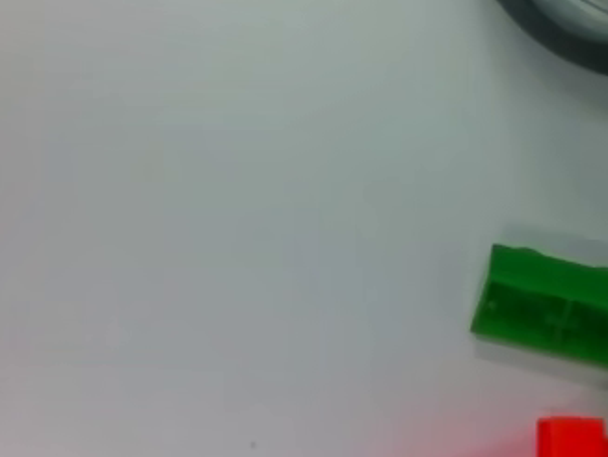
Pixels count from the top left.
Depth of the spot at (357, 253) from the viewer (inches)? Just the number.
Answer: 8.7
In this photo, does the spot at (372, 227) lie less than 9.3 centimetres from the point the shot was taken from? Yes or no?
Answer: No.
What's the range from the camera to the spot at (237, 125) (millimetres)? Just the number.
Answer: 227
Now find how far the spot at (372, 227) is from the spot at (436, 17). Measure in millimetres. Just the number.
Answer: 47
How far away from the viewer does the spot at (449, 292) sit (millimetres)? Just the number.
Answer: 220
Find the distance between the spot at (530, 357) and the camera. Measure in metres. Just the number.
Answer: 0.217
